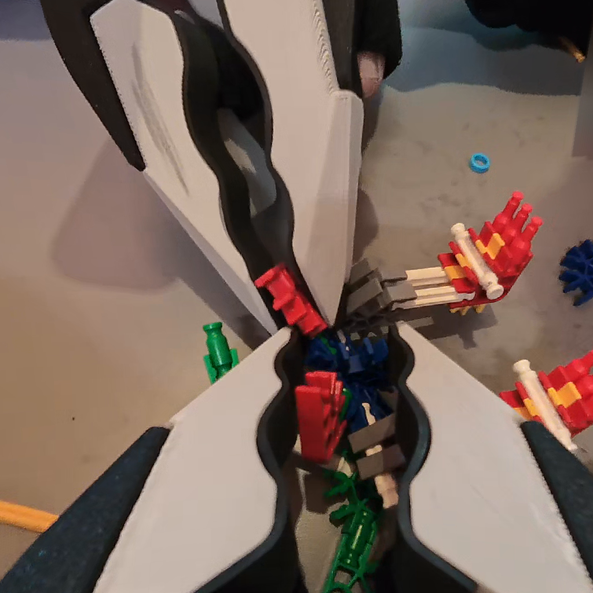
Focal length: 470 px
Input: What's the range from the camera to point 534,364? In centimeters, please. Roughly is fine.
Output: About 18 cm.
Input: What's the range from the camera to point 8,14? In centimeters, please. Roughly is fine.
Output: About 26 cm.
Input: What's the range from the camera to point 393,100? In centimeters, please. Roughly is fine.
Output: About 25 cm.
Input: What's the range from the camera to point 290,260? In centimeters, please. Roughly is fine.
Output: About 14 cm.
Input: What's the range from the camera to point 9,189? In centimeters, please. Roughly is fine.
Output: About 21 cm.
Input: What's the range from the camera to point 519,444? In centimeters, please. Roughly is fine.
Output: About 8 cm.
